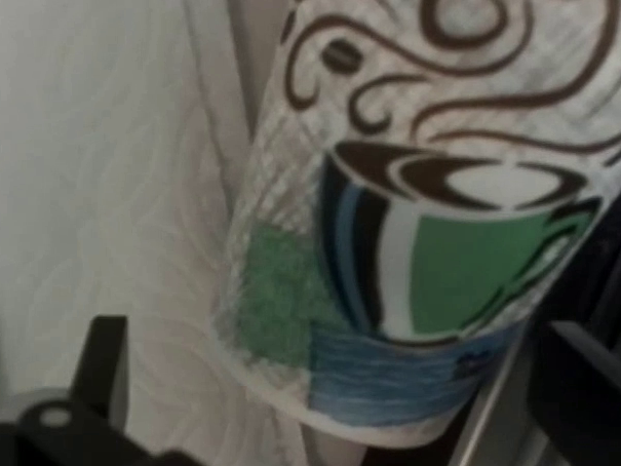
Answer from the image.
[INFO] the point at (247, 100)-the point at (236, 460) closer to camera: the point at (247, 100)
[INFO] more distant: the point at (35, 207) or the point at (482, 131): the point at (35, 207)
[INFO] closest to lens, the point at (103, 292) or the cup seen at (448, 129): the cup seen at (448, 129)
